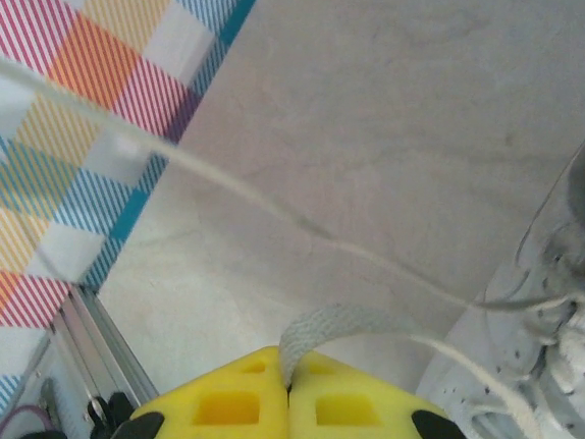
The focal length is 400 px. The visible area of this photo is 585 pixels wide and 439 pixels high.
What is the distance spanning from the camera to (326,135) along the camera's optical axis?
40.1cm

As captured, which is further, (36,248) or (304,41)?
(36,248)

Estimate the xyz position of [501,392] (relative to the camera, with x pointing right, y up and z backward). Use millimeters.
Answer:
(97, -81, -188)

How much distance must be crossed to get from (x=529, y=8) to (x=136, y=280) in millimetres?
502

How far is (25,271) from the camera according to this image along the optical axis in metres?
0.55

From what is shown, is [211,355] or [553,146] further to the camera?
[211,355]

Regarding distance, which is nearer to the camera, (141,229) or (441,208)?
(441,208)

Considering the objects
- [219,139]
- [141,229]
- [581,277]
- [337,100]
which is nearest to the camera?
[581,277]

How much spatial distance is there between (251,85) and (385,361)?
0.35m

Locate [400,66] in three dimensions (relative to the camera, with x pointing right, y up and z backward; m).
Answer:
(0.100, 0.142, -0.373)

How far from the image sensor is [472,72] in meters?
0.33

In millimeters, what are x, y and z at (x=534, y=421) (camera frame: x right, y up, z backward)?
(109, -91, -182)

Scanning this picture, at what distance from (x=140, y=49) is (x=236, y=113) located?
17.1 centimetres

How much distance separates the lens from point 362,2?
0.42 metres

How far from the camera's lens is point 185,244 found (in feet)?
1.57

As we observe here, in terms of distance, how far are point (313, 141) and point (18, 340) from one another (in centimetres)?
53.6

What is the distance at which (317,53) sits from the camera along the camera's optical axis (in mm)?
441

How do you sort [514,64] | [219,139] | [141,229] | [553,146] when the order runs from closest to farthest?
[553,146]
[514,64]
[219,139]
[141,229]

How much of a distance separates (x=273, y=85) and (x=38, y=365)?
0.54 meters

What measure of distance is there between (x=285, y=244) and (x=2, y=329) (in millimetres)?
467

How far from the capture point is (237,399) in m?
0.07

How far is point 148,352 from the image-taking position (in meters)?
0.46

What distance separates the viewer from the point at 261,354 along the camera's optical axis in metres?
0.09
